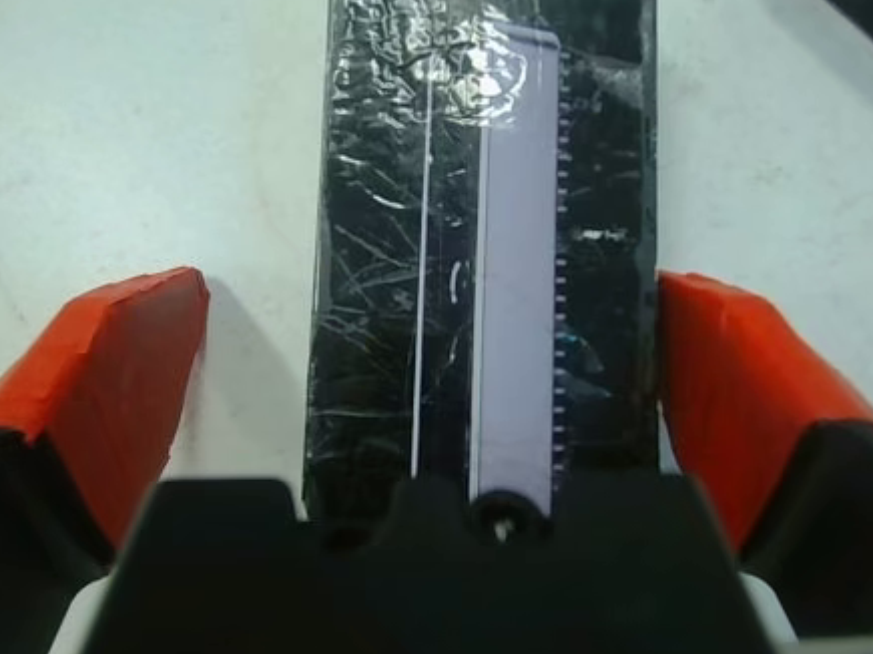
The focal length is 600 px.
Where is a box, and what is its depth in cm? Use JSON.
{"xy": [482, 346], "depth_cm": 9.7}
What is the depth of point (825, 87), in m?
0.127
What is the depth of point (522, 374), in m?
0.097
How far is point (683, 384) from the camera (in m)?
0.101
